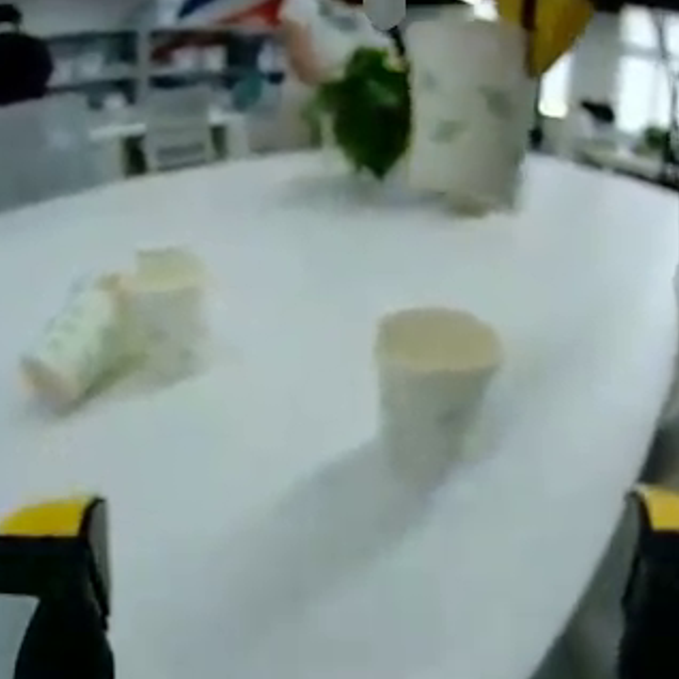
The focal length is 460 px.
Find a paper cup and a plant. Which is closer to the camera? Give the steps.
Paper cup: pixel (428, 432), depth ≈ 25.0 cm
Plant: pixel (368, 107), depth ≈ 73.7 cm
Compare the depths: 25.0 < 73.7
Closer to the camera: paper cup
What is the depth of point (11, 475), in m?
0.233
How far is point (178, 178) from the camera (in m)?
1.056
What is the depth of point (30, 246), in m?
0.628
